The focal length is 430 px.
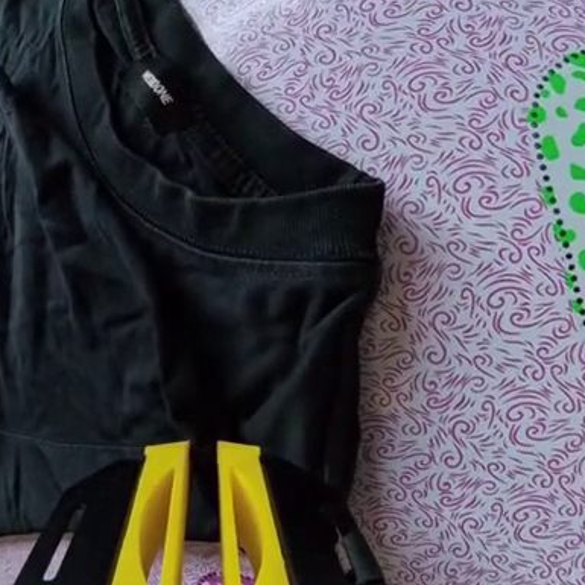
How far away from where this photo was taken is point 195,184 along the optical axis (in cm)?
18.3

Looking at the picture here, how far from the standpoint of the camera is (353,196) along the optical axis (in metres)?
0.145

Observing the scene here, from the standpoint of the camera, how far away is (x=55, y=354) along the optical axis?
0.726ft

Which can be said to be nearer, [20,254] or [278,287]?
[278,287]

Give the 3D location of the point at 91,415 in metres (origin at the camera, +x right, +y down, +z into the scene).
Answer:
(-0.113, 0.065, 0.215)

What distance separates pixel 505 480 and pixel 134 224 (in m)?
0.191

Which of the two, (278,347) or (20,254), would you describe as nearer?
(278,347)

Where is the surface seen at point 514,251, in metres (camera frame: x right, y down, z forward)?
(0.077, -0.019, 0.146)

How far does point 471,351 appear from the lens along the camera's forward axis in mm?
152

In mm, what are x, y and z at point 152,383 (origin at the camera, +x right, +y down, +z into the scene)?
(-67, 42, 195)

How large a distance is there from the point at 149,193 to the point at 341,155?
0.273 feet

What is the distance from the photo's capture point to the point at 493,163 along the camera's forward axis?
0.148m

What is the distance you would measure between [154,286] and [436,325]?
0.118 metres

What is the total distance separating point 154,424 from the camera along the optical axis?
0.198 m

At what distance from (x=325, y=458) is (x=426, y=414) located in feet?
0.139

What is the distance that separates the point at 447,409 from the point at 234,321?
0.089 meters

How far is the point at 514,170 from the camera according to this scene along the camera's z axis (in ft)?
0.476

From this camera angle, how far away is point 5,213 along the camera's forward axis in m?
0.237

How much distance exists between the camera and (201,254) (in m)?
0.180

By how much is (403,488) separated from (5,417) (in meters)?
0.270
